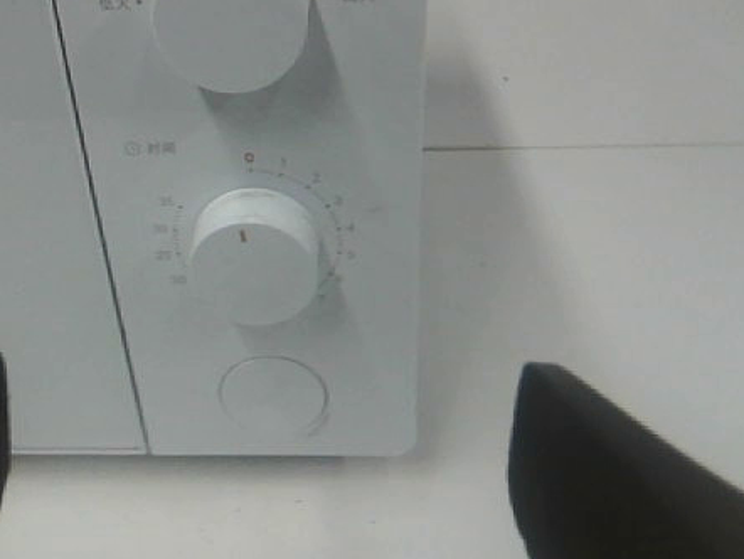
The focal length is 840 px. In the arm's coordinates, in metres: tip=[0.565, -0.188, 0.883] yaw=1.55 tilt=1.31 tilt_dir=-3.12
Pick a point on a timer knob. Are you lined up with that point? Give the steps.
Timer knob: pixel (255, 250)
Spot straight below the gripper: below the image
Error right in the image ≈ -0.008 m
Error up in the image ≈ 0.096 m
Image right, in the arm's axes = (cos(yaw), sin(yaw)) = (cos(1.55), sin(1.55)) = (0.021, 1.000)
Image up, in the arm's axes = (-sin(yaw), cos(yaw)) = (-1.000, 0.021)
Move = error right × image right + error up × image up = -0.008 × (0.021, 1.000) + 0.096 × (-1.000, 0.021) = (-0.096, -0.006) m
Target = tip + move = (0.565, -0.188) + (-0.096, -0.006) = (0.469, -0.194) m
Length of the move = √((-0.096)² + (-0.006)²) = 0.096 m
Lined up (within 0.02 m)? 0.096 ≥ 0.02, so no
